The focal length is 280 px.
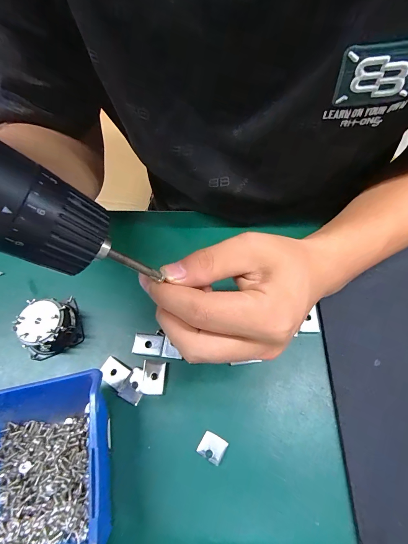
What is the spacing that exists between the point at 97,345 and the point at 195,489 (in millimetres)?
147

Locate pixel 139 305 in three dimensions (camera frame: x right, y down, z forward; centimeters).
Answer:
(-6.6, 3.5, 28.3)

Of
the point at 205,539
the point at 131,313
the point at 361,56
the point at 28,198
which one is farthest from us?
the point at 131,313

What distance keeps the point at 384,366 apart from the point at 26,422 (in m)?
0.31

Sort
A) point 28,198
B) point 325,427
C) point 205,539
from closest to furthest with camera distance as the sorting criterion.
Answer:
point 28,198 < point 205,539 < point 325,427

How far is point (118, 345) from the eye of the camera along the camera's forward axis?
26.6cm

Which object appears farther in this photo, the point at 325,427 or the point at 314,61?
the point at 325,427

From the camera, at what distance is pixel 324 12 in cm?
14.0

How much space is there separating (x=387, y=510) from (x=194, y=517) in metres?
0.14

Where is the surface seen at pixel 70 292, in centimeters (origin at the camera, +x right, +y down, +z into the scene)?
(-14.1, 2.2, 29.1)

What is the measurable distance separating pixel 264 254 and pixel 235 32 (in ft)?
0.41

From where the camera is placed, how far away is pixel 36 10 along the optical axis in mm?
177

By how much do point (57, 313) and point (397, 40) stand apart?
30.4cm

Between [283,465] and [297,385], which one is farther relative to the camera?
[297,385]

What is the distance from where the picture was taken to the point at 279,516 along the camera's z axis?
199mm

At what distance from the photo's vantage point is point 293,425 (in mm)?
227

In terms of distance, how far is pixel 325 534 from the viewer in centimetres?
19.3

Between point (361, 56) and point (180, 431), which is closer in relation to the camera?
point (361, 56)

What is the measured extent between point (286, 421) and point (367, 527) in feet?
0.26

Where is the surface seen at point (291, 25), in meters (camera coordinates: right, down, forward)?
(0.047, -0.132, 0.148)

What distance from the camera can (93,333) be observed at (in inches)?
10.77

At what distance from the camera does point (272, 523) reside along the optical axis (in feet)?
0.65

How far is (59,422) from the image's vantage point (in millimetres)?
236
